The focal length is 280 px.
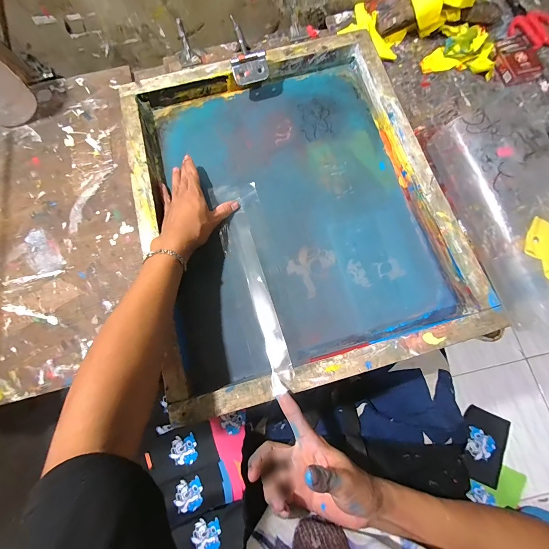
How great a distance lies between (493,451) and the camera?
2.955ft

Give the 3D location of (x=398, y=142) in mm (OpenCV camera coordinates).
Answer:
(202, -215, 460)

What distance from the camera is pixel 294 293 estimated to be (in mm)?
421

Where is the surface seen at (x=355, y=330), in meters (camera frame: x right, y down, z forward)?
(0.118, 0.082, 0.412)

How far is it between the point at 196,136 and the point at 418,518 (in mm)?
615

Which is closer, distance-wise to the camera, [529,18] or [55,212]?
[55,212]

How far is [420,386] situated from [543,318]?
86.1 centimetres

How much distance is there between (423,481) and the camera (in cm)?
39.4

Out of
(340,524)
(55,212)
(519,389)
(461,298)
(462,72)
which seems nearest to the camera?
(340,524)

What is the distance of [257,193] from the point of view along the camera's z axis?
0.472m

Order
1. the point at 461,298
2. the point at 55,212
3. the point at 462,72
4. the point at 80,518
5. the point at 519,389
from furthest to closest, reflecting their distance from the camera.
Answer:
the point at 519,389, the point at 462,72, the point at 55,212, the point at 461,298, the point at 80,518

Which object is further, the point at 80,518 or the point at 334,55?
the point at 334,55

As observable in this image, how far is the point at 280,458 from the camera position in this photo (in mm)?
321

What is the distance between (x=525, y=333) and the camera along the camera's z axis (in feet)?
3.170

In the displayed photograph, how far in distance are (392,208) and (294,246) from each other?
175 mm

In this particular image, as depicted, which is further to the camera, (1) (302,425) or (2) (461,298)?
(2) (461,298)

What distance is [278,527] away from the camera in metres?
0.293

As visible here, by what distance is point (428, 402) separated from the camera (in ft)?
1.398

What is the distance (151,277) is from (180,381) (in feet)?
0.458

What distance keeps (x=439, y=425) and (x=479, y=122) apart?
439 mm

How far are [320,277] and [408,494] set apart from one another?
276mm

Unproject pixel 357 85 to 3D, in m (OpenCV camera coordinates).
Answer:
(0.153, -0.348, 0.521)

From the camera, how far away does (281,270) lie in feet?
1.425
